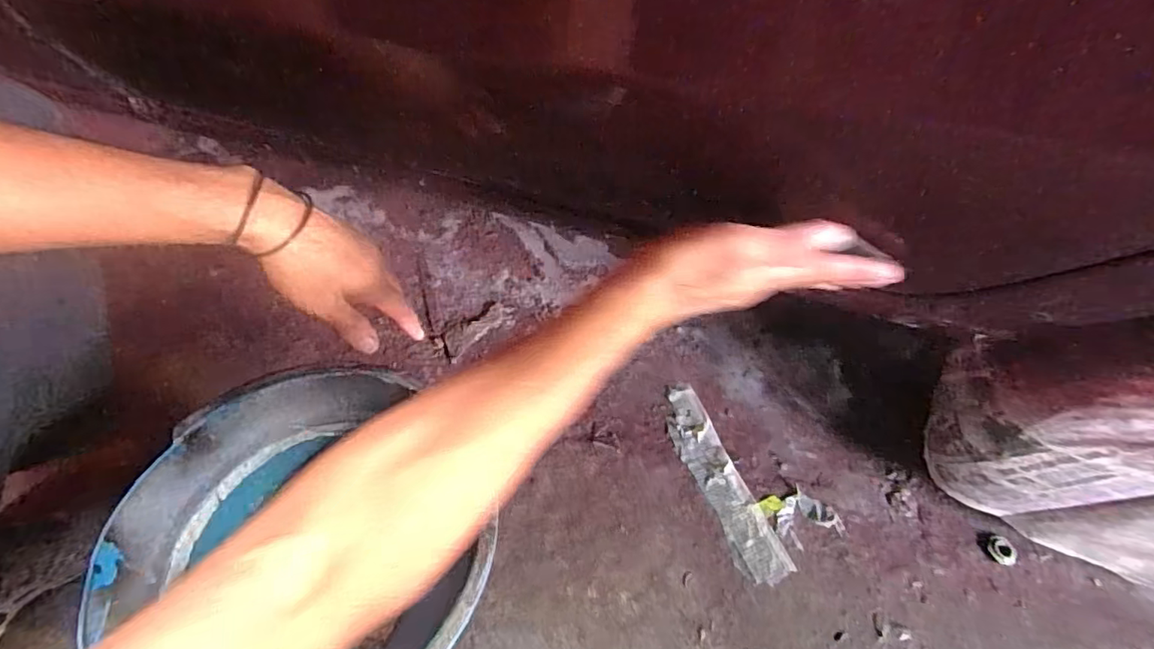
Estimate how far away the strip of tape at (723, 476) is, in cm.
69.2
